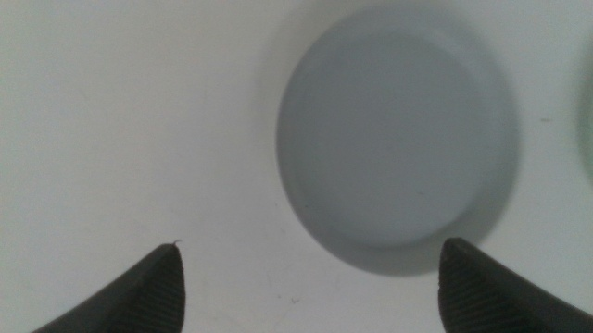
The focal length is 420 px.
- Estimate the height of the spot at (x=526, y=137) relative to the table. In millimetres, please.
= 0
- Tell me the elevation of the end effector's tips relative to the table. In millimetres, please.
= 173
